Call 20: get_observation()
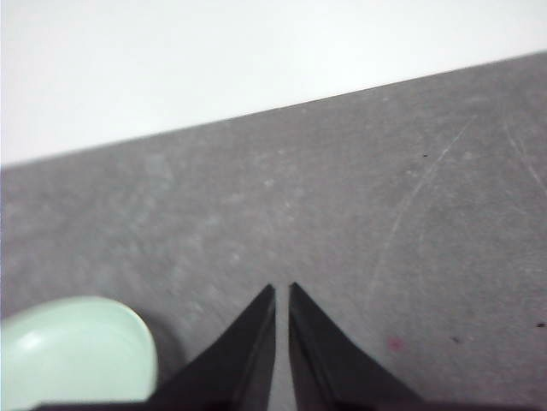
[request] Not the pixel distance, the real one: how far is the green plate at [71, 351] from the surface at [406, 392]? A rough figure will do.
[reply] 31 centimetres
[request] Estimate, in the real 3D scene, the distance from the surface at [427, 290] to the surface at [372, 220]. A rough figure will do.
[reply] 10 centimetres
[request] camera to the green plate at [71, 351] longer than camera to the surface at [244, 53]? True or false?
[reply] false
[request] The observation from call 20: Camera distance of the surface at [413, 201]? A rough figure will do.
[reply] 38 centimetres
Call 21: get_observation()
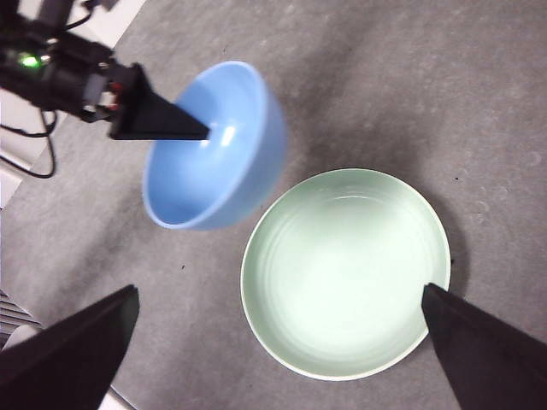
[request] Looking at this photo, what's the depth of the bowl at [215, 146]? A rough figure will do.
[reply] 38 centimetres
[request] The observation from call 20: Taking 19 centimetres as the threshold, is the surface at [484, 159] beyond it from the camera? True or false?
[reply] true
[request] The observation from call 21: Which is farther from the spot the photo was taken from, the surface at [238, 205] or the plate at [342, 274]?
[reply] the plate at [342, 274]
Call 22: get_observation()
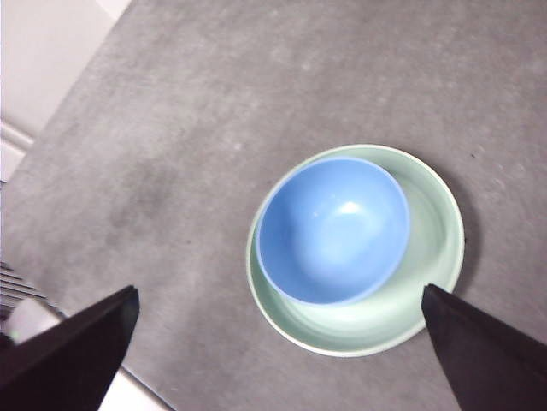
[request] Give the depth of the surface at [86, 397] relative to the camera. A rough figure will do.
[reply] 10 centimetres
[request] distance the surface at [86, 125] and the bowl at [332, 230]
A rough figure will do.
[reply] 51 centimetres
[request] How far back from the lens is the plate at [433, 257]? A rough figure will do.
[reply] 33 centimetres
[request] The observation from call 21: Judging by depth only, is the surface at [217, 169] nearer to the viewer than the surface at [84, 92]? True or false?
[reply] false
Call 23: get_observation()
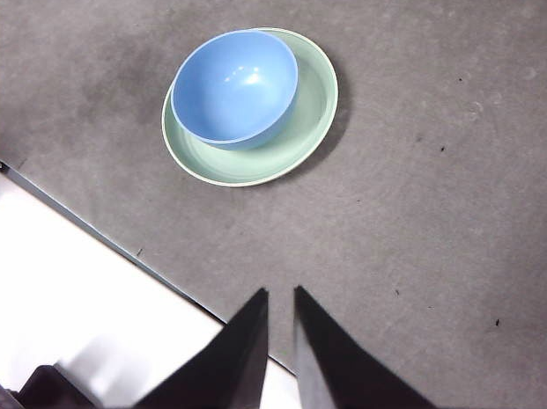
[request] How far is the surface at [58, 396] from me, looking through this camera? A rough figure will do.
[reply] 38 centimetres
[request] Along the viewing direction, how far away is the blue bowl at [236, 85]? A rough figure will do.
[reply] 45 centimetres
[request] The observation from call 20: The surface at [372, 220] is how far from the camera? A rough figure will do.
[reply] 37 centimetres
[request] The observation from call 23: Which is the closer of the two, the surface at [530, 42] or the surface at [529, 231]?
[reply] the surface at [529, 231]
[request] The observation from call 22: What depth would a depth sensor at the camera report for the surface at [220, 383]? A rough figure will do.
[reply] 37 centimetres
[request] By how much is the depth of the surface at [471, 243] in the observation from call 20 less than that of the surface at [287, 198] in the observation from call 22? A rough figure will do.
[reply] 7 centimetres
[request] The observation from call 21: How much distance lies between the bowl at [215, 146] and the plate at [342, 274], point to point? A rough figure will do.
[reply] 17 centimetres
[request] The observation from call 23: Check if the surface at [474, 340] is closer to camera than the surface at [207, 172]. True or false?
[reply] true
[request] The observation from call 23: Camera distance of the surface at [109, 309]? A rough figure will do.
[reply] 41 centimetres
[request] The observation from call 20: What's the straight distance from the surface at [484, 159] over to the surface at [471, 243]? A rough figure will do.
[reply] 14 centimetres
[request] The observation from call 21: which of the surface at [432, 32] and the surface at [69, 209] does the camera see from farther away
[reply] the surface at [69, 209]
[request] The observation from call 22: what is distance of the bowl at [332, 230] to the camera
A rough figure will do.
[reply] 38 centimetres
